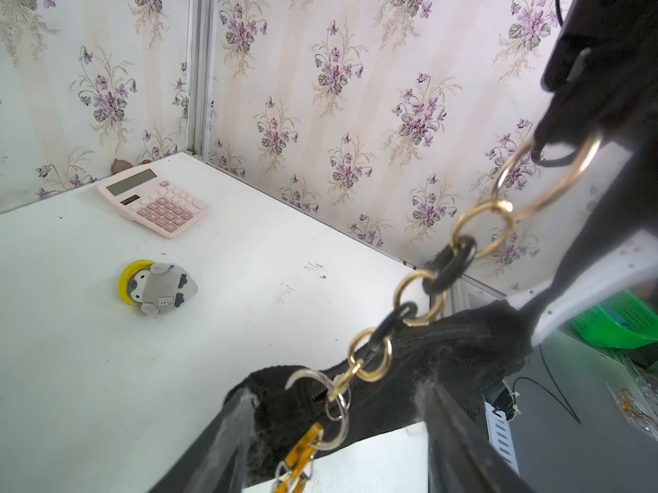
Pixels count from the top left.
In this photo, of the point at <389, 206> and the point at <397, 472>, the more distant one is the point at <389, 206>.
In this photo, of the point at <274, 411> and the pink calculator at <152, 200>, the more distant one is the pink calculator at <152, 200>.
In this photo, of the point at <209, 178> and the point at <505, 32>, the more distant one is the point at <209, 178>.
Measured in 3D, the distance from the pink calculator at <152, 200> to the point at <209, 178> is 17.0 centimetres.
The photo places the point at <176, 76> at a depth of 66.0 centimetres.
